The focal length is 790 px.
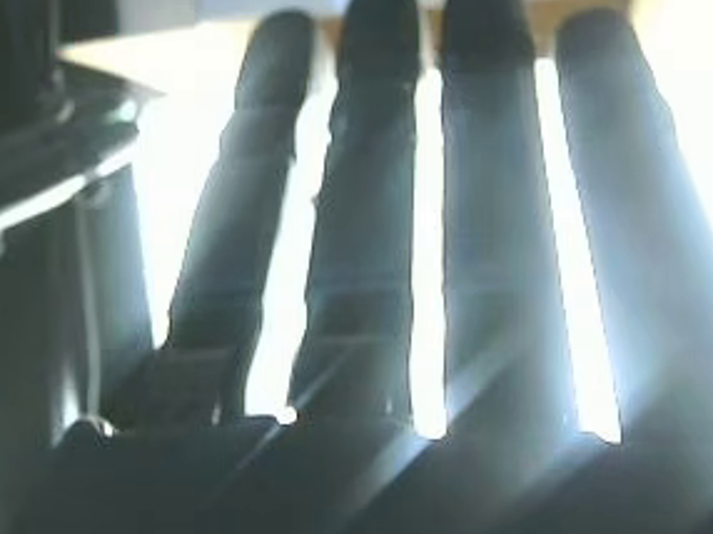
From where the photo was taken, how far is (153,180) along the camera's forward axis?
0.714 m

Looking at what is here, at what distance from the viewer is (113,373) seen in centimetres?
71.1

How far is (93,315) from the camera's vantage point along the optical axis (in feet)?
2.278

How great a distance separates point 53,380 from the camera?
2.255 ft
